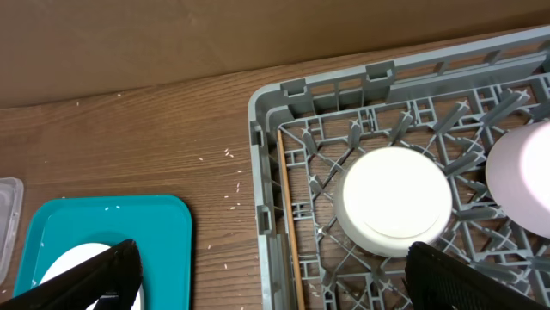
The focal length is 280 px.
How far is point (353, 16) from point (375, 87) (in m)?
0.096

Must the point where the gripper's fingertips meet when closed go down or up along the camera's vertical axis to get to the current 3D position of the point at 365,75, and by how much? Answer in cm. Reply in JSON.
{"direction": "up", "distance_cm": 12.1}

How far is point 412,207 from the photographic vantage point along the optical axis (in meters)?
0.258

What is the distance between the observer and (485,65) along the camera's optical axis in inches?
12.02

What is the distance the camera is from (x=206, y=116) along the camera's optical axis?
45.5 cm

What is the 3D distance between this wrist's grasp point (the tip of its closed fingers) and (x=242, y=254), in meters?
0.306

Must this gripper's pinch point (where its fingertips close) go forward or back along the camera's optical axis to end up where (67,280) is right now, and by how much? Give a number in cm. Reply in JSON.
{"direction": "back", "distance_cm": 3.0}

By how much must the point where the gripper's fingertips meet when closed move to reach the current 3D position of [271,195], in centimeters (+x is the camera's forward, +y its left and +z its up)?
(22.3, 0.1, -1.2)

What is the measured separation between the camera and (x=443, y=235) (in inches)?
12.36

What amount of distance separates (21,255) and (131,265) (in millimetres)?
525

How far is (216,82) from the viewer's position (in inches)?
18.41

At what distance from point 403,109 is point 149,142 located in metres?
0.397

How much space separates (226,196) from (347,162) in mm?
179

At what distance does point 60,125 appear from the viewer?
0.531 metres

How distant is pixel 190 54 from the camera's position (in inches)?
16.34

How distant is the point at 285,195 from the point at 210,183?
0.121 meters

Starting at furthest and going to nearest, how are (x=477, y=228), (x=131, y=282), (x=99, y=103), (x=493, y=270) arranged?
(x=99, y=103), (x=477, y=228), (x=493, y=270), (x=131, y=282)

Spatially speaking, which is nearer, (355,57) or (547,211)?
(547,211)

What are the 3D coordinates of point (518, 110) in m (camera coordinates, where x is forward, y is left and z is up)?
(0.334, -0.298, 0.052)

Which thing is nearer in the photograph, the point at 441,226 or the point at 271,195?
the point at 441,226

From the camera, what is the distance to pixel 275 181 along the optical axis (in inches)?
14.50

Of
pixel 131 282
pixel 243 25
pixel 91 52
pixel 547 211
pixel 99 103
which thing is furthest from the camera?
pixel 99 103

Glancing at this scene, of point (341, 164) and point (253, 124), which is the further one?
point (341, 164)

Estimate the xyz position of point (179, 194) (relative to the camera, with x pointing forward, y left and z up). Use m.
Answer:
(0.429, 0.144, -0.062)

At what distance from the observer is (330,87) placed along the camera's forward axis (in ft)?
1.097

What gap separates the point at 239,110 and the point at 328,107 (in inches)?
5.70

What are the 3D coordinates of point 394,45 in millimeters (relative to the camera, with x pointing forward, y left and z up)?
(400, -177, 156)
